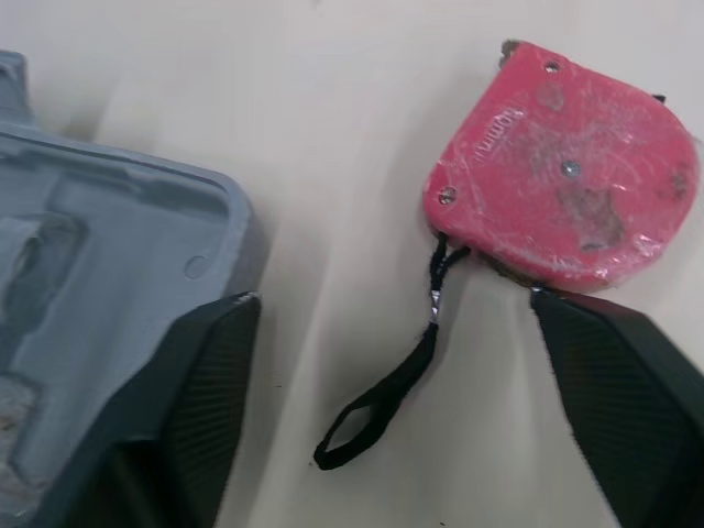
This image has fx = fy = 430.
| closest to lens, the surface at (387,144) or the surface at (515,413) | surface at (515,413) |
| camera range to the surface at (443,496) (m) | 0.095 |
| measured distance the surface at (387,144) to the surface at (443,496) (m) | 0.095 |
| camera-to-surface at (53,149) distance (m) | 0.123 |
| the surface at (429,372) depth (from camera) (m) | 0.104 |
| the surface at (129,201) distance to camera (m) | 0.126 |
| camera range to the surface at (591,79) (m) | 0.107 |
